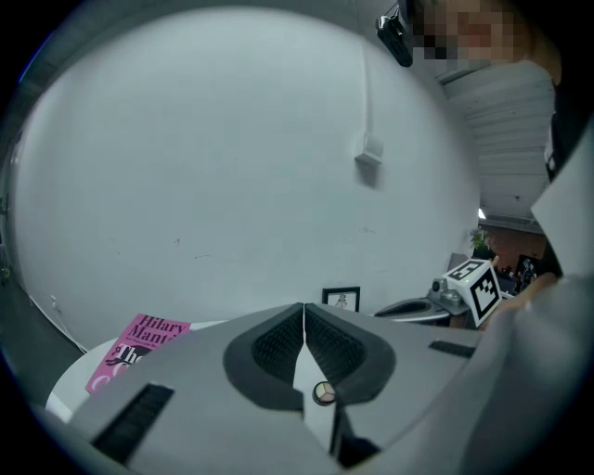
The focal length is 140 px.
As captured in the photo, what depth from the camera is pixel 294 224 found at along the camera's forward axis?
1.274 feet

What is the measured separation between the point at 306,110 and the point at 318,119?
0.04 meters

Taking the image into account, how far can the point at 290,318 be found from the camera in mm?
84

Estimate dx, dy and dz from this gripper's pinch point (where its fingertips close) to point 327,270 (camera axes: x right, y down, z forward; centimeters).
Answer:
(8.2, 5.5, 32.9)

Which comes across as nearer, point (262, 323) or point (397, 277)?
point (262, 323)

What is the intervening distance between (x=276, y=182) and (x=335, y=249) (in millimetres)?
267

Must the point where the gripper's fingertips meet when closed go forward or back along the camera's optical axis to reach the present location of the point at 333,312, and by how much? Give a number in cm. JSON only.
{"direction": "back", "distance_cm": 2.1}

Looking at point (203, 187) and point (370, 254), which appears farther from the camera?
point (370, 254)

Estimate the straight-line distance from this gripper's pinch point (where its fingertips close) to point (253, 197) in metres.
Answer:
0.31

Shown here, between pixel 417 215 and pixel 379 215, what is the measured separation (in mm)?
265

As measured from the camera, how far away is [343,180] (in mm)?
407

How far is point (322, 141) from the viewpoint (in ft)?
1.21

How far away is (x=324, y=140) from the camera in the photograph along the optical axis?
37.0cm

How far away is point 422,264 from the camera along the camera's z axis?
0.60 m

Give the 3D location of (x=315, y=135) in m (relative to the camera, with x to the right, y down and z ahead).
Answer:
(0.047, -0.300, 0.361)

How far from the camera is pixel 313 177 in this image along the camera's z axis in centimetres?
38.1

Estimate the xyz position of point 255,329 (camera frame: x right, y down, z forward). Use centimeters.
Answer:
(-2.3, 5.0, 6.5)

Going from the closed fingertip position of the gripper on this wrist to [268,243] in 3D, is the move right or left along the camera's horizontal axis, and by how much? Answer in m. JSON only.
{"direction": "left", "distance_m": 0.091}

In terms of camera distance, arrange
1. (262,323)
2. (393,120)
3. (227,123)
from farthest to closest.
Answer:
(393,120) → (227,123) → (262,323)

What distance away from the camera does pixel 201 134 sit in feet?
0.92

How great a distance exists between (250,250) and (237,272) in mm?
73

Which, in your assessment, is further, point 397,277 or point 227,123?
point 397,277

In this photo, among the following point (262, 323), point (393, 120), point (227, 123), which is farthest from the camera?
point (393, 120)

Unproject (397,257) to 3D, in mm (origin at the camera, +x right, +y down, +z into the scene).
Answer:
(424, 88, 527)

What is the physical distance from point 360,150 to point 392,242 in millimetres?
367

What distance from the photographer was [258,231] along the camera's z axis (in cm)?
36.6

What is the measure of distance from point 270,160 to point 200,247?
0.30 metres
